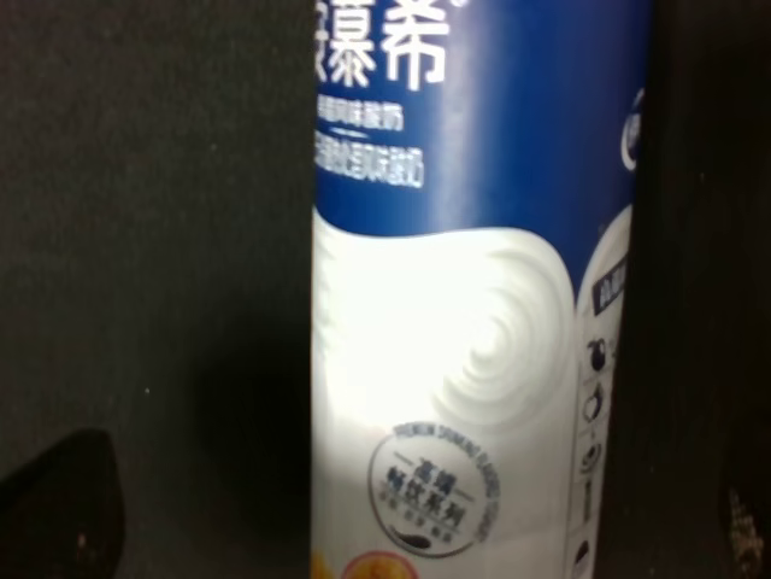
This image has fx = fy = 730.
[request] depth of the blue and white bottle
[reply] 9.7 cm
